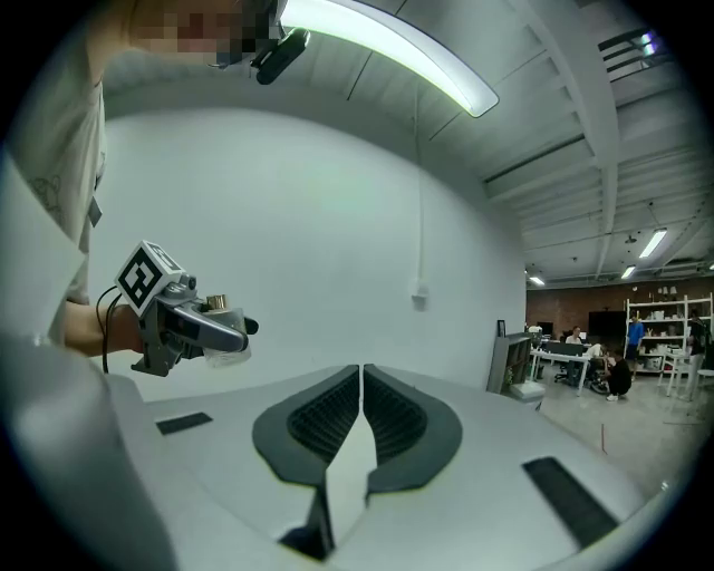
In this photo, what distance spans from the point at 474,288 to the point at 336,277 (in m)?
1.016

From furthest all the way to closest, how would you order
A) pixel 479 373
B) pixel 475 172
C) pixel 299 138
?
pixel 475 172, pixel 479 373, pixel 299 138

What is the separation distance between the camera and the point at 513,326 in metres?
1.393

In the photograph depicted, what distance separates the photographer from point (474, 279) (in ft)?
3.595

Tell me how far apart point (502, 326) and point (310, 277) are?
64.95 inches

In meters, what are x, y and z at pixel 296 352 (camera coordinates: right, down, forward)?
(-0.250, 0.274, 0.622)

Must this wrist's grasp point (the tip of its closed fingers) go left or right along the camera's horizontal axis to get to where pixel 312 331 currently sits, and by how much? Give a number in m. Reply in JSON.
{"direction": "left", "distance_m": 0.179}

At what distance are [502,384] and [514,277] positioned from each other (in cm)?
111.9

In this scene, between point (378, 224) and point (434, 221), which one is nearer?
point (378, 224)

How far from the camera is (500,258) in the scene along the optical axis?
130.9 cm

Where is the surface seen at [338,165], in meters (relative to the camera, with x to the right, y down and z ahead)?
(-0.103, -0.597, 0.740)

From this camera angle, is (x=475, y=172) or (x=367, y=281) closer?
(x=367, y=281)

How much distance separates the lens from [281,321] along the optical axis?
609mm

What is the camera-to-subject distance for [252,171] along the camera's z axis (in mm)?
583

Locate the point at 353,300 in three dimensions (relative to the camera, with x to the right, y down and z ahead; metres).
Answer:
(-0.026, 0.071, 0.729)

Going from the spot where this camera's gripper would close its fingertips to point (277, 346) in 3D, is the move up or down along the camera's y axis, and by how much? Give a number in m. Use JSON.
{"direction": "down", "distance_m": 0.187}

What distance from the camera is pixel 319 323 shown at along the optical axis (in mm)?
667

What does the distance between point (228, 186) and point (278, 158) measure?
10.19 inches

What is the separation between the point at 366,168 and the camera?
2.626 ft

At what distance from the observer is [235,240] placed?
0.557m

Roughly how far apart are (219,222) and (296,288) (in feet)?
1.358

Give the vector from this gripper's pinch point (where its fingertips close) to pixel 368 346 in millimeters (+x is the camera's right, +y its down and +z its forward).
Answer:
(51, 231, 638)

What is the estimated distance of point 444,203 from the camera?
102.3cm

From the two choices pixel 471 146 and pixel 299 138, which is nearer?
pixel 299 138

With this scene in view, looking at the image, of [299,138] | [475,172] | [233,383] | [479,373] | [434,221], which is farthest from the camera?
[475,172]

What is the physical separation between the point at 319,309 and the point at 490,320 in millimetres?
1358

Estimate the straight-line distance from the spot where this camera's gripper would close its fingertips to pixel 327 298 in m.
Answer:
0.593
